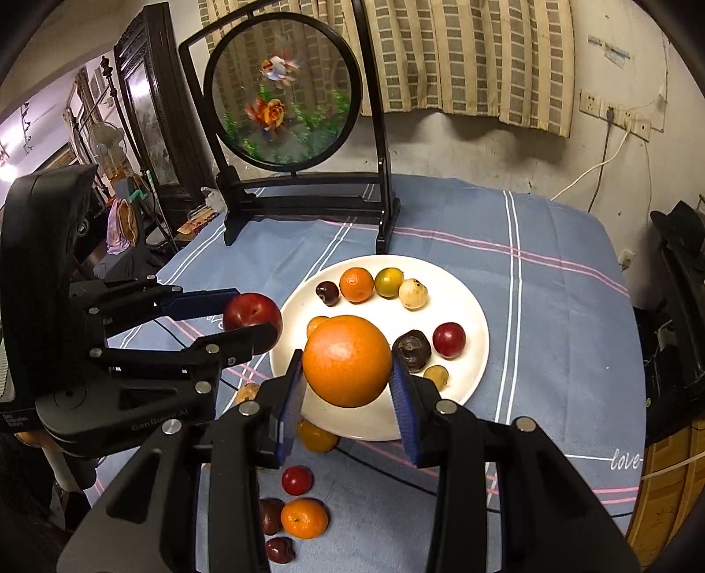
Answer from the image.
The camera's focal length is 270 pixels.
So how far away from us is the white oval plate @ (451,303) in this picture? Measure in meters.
0.329 m

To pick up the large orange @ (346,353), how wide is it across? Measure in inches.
1.4 in

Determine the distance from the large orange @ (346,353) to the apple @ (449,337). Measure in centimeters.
21.1 cm

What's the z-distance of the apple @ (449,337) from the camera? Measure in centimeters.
27.5 cm

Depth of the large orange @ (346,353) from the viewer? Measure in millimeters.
96 mm

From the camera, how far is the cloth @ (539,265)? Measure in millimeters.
340 mm

